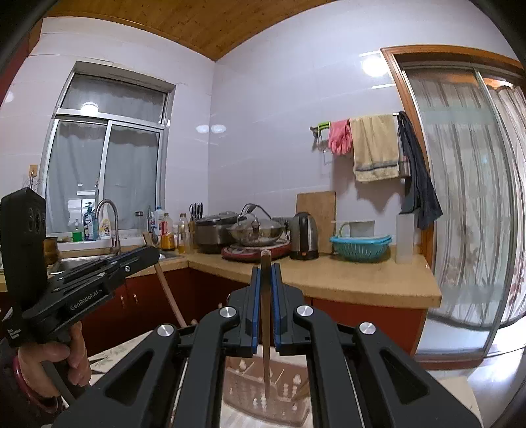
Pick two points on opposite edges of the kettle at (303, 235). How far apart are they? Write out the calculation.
Physical size ≈ 13.4 cm
Edges: (290, 236), (317, 235)
Size in the image = √((317 - 290)² + (236 - 235)²) = 27 px
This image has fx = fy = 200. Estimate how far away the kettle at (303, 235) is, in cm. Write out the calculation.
Distance from the camera = focal length · physical size / size in the image = 200 · 13.4 / 27 = 99.3 cm
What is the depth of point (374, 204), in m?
0.98
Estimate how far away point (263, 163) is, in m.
1.43
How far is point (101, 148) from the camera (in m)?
1.14
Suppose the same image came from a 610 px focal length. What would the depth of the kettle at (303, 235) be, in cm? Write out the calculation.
Distance from the camera = focal length · physical size / size in the image = 610 · 13.4 / 27 = 302.7 cm
